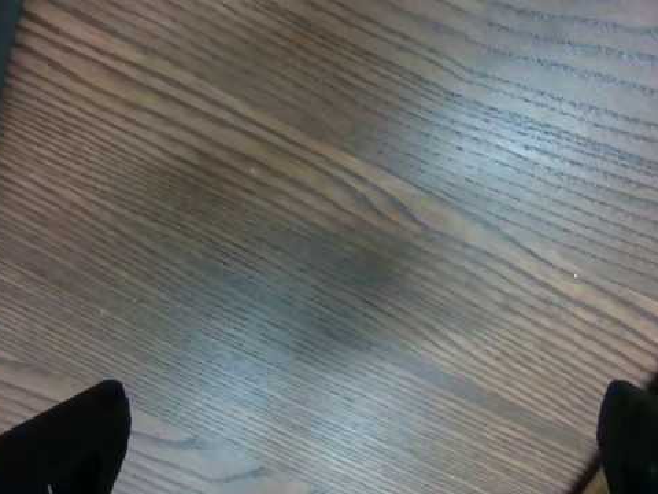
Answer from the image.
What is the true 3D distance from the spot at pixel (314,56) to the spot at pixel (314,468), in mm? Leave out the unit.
199
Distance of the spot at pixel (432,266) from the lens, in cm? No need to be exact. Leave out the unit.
20
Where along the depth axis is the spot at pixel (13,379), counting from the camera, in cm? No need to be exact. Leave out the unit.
24
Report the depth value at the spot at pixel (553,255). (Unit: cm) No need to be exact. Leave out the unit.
19
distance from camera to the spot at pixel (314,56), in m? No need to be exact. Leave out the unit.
0.18
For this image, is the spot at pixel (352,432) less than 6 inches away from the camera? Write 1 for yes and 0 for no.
0
